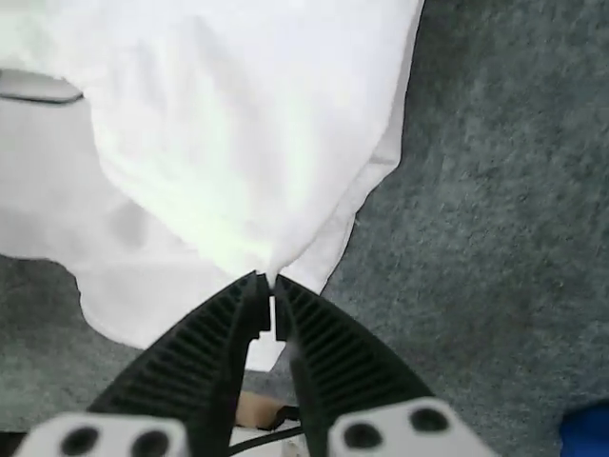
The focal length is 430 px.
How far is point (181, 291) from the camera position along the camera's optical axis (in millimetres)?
241

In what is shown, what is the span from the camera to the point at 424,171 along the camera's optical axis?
0.206 metres

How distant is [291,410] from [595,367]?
18.6 cm

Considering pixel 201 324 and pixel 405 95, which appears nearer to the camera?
pixel 201 324

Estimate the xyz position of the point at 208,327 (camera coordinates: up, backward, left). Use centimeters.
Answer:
(-2.5, -10.5, 2.2)

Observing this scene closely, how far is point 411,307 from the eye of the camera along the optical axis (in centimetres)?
24.1

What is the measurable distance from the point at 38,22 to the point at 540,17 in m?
0.205

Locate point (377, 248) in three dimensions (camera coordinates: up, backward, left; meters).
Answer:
(-0.013, -0.225, -0.041)

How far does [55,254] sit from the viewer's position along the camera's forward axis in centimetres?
23.4

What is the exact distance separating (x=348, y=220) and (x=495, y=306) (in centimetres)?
9.8

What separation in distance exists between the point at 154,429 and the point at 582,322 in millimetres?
250

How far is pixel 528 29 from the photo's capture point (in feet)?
0.580

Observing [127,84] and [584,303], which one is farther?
[584,303]

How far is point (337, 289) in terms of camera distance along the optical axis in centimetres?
23.7

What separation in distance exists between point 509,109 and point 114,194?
0.619ft

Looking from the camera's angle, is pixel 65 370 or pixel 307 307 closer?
pixel 307 307

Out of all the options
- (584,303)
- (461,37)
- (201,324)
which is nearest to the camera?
(201,324)

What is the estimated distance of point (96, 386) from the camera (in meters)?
0.278

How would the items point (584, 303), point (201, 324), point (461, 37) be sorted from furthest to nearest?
point (584, 303), point (461, 37), point (201, 324)

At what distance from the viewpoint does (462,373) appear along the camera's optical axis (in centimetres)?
26.2

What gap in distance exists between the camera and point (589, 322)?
0.243m

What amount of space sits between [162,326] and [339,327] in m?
0.175

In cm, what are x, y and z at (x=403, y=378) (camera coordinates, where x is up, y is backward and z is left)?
(-3.2, -8.9, -2.1)
